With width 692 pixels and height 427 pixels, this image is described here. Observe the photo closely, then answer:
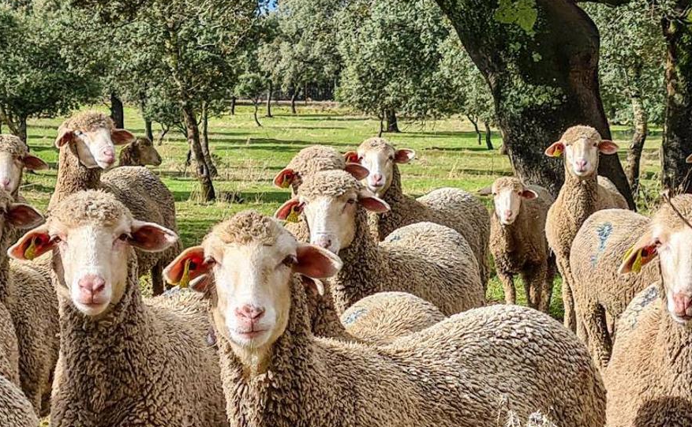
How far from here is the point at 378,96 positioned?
41376 millimetres

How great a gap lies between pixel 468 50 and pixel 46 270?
6.52 m

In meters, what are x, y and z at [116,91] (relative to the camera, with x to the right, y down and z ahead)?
(-8.85, -4.72, 35.57)

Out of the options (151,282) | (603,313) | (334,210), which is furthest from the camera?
(151,282)

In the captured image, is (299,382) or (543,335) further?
(543,335)

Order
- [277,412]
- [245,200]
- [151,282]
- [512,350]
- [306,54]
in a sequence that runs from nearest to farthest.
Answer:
[277,412] < [512,350] < [151,282] < [245,200] < [306,54]

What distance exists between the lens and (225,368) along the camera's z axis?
3.75 metres

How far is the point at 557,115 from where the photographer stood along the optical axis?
1106 centimetres

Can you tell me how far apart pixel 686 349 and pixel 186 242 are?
9.83m

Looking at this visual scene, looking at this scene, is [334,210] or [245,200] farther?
[245,200]

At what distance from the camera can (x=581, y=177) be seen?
32.7ft

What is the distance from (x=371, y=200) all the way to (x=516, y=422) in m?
2.87

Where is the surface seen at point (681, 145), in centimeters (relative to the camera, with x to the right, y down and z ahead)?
(539, -109, 1529)

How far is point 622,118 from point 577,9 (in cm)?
2515

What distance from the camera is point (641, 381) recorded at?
15.7 feet

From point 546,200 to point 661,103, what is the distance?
2456 centimetres

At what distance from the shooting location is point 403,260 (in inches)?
277

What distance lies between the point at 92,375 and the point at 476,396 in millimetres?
1839

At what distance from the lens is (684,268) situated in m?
4.32

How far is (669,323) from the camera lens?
4690 mm

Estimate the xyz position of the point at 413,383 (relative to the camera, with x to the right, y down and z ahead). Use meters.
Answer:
(0.29, 0.73, 4.02)

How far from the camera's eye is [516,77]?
11025 millimetres
